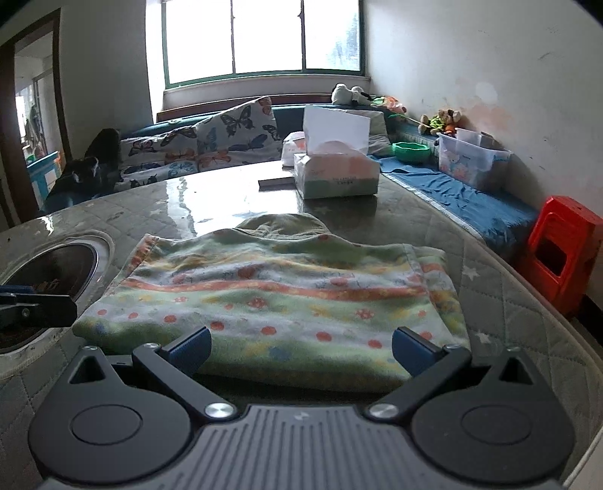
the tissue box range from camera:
15.7 inches
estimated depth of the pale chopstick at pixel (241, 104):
not visible
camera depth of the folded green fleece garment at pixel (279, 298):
8.2 inches
